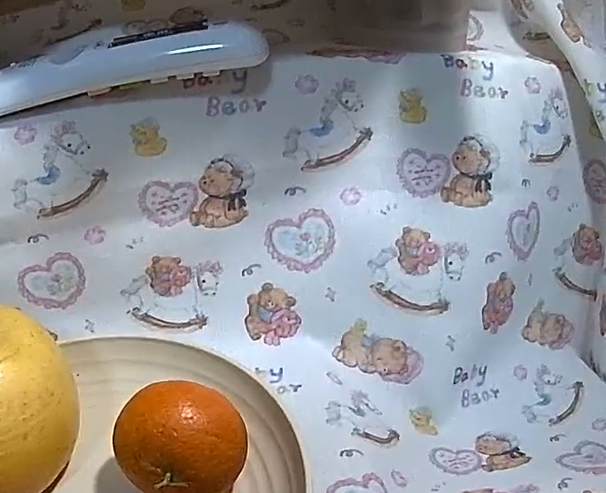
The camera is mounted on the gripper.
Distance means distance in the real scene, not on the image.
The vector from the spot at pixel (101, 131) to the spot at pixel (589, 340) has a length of 31 cm.
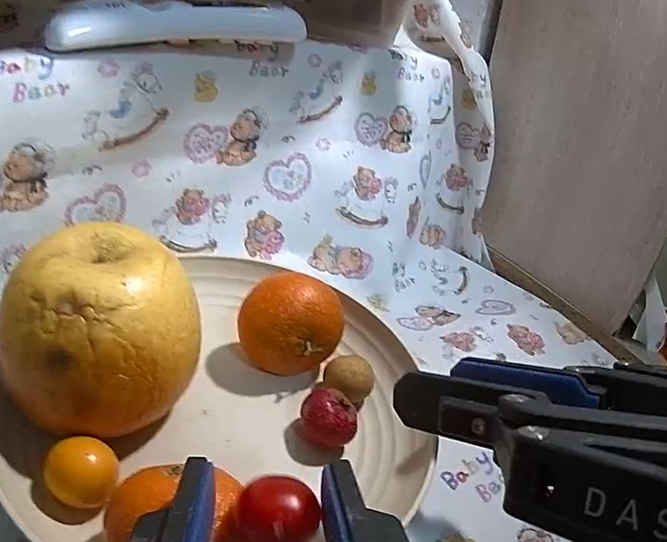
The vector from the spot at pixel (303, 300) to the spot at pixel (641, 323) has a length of 31 cm.
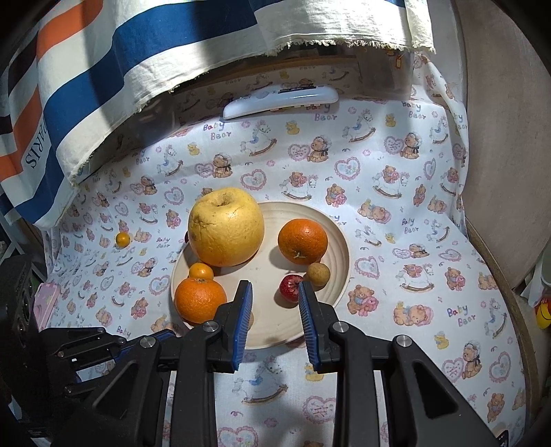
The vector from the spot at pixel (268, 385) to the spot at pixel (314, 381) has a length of 4 cm.
